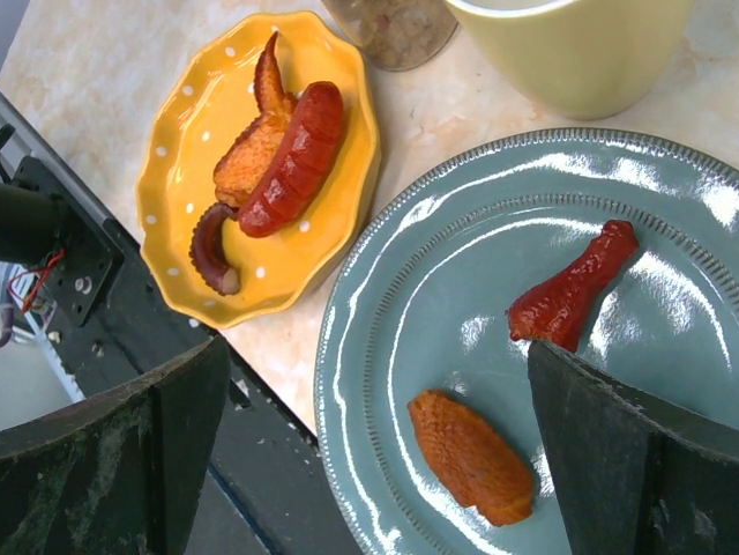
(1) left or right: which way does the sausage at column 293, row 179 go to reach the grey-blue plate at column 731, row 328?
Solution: Right
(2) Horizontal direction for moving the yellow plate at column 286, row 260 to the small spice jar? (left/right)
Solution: Right
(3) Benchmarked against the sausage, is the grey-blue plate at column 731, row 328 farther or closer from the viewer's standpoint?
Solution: Closer
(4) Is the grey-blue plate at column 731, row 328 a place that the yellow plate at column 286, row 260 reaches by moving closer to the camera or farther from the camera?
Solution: Closer
